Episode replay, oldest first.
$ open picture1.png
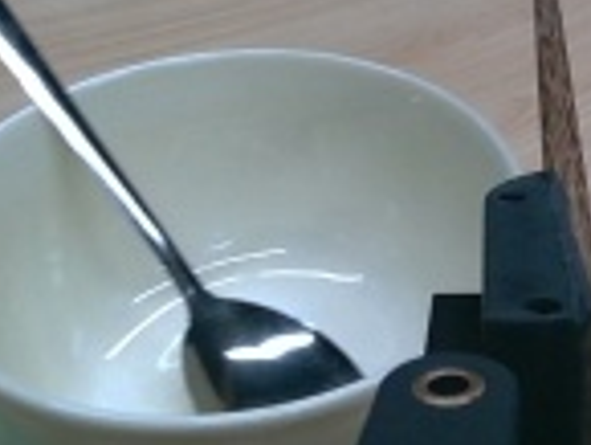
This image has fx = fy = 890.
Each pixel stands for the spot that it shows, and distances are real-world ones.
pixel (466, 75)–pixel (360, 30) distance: 2.2 inches
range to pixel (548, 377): 2.9 inches
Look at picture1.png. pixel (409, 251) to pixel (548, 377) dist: 6.1 inches
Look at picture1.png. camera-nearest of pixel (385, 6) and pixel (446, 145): pixel (446, 145)
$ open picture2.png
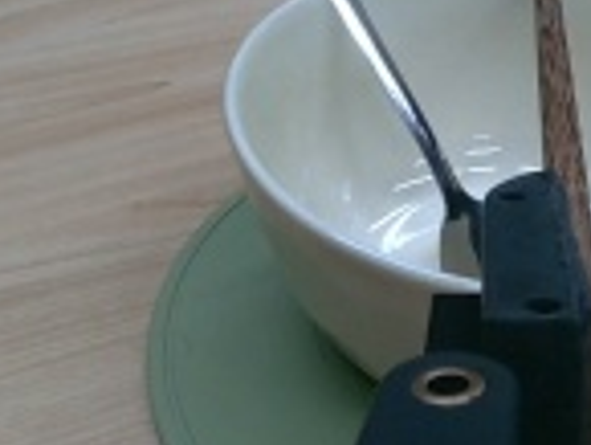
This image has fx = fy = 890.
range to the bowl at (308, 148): 8.2 inches
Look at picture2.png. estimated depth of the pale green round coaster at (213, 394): 8.0 inches
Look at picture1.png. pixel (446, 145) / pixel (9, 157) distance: 3.9 inches
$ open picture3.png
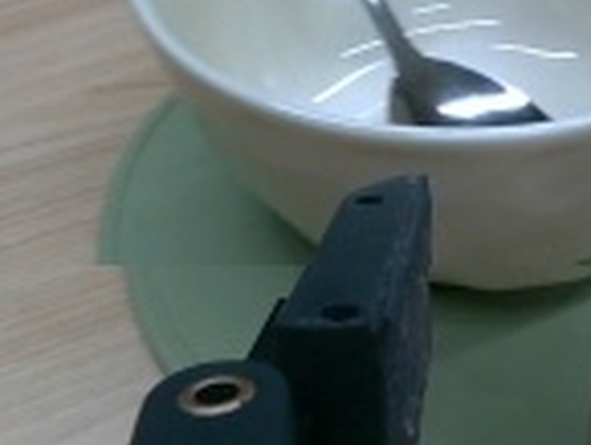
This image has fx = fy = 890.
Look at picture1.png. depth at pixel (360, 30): 15.3 inches
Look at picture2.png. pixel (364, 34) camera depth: 8.0 inches
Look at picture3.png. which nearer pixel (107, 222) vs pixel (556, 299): pixel (556, 299)
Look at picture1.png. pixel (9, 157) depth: 8.4 inches
